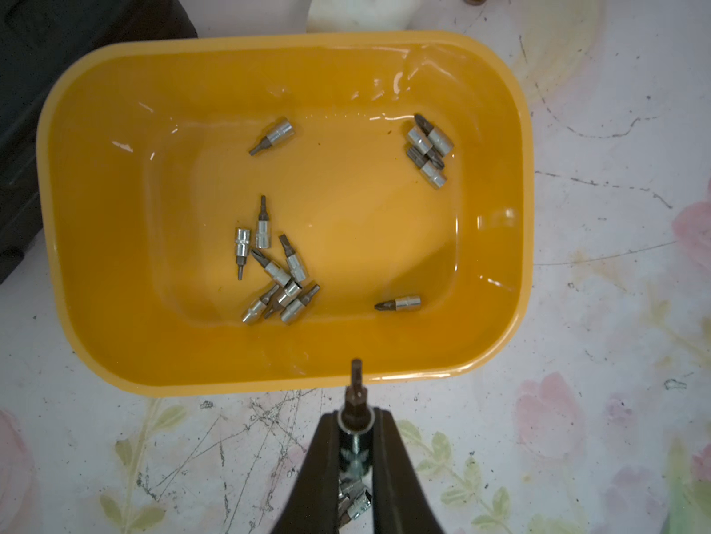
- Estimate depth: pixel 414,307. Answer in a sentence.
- The distance between the lens and pixel 414,307 is 21.2 cm.
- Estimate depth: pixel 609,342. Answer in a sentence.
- The distance between the lens and pixel 609,342 is 23.1 cm.
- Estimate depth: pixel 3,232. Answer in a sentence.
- The distance between the lens and pixel 3,232 is 17.7 cm.
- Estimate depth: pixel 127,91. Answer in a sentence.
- The distance between the lens and pixel 127,91 is 15.7 cm.
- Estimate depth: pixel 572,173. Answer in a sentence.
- The distance between the lens and pixel 572,173 is 21.8 cm.
